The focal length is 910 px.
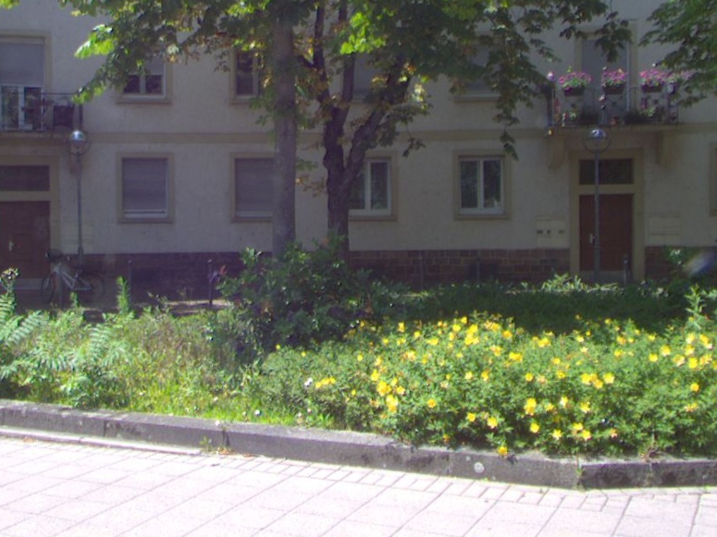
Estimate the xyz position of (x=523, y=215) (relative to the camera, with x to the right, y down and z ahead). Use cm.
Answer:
(424, -134, 2511)

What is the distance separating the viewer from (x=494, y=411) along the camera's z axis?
547cm

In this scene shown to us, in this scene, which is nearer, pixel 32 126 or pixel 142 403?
pixel 142 403

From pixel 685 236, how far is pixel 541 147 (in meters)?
4.14

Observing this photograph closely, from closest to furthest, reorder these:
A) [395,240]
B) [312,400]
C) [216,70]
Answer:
[312,400] < [216,70] < [395,240]

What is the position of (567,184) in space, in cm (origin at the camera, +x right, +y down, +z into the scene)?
(537, -214, 2514)

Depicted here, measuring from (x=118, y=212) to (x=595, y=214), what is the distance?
41.2 feet

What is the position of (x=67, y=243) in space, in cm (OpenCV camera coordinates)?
(-752, -61, 2270)

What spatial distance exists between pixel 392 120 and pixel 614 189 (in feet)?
25.3

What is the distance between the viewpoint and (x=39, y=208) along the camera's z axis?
2259 cm

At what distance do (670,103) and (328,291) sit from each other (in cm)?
1919

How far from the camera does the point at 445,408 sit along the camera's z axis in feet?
18.1

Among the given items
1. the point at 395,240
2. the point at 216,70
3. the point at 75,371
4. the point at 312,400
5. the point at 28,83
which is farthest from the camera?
the point at 395,240

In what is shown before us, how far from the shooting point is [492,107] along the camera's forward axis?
2500 cm

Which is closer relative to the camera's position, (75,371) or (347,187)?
(75,371)

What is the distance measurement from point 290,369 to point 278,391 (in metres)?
0.20

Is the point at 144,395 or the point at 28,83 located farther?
the point at 28,83

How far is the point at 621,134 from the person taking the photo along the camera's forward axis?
2450 centimetres

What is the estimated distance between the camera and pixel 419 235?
982 inches

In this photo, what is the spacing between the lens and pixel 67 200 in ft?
74.4

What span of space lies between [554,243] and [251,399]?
1961cm

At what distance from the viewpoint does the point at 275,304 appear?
777 cm

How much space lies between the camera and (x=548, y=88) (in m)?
24.5
